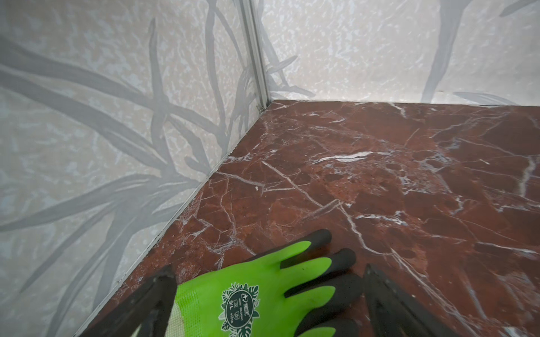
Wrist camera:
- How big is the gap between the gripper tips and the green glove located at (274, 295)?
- 4in
